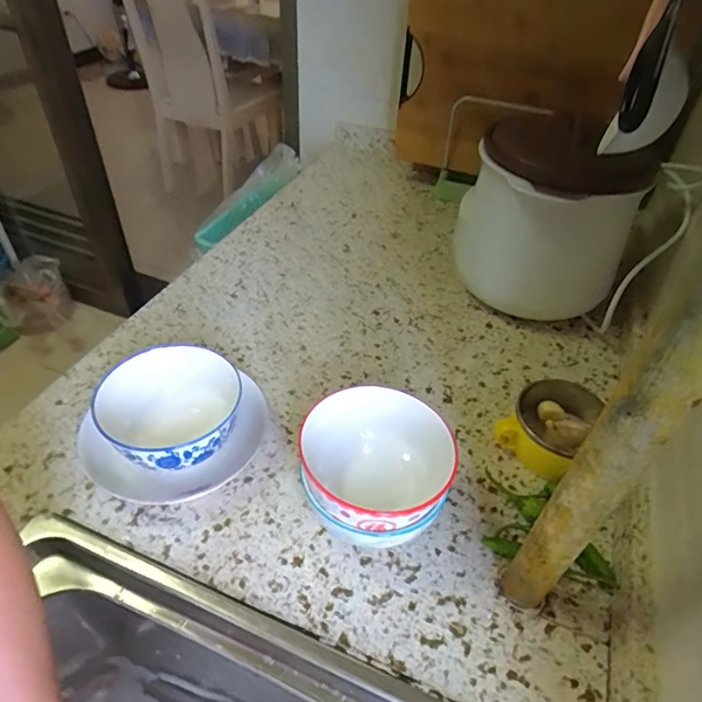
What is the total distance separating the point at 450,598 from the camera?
1.359 feet

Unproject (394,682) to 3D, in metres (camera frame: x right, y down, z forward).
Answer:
(0.031, 0.234, 0.363)

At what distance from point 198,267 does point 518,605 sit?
57.6 centimetres

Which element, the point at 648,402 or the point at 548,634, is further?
the point at 548,634

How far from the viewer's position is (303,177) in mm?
918

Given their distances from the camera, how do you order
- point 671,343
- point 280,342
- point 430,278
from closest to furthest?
point 671,343 < point 280,342 < point 430,278

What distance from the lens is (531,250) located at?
0.65 metres

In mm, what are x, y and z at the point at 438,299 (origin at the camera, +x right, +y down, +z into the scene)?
(120, -70, 703)

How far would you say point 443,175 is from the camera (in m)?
0.91

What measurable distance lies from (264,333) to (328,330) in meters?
0.08

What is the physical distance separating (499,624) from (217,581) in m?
0.23

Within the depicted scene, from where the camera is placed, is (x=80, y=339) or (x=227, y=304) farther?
(x=80, y=339)

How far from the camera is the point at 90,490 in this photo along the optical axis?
18.48 inches

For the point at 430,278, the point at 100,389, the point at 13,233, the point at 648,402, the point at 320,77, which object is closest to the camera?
the point at 648,402

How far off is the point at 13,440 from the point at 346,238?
0.51 m

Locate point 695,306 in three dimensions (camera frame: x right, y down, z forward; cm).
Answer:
(13.1, -1.7, 19.5)

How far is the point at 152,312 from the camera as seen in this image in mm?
646

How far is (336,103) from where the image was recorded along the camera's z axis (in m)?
0.99

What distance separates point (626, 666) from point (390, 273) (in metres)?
0.53

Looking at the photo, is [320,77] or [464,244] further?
[320,77]

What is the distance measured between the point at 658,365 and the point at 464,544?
284mm

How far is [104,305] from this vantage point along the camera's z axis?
5.920 feet

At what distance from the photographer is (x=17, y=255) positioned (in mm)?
1780
